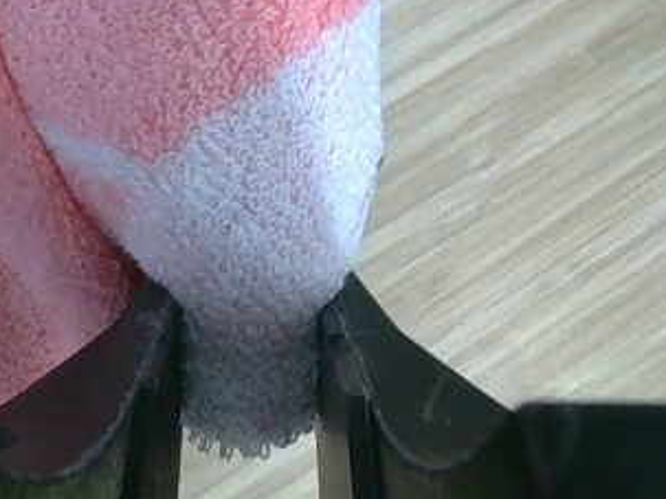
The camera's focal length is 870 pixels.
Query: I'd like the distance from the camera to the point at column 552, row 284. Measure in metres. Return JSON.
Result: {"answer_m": 0.202}
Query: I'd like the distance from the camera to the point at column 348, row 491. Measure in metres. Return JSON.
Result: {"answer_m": 0.091}
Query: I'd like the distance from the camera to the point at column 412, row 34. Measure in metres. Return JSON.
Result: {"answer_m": 0.162}
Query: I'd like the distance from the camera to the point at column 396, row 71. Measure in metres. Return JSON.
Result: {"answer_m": 0.164}
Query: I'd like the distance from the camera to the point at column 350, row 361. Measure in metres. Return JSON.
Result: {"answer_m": 0.100}
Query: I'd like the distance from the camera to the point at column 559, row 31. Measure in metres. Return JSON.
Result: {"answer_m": 0.176}
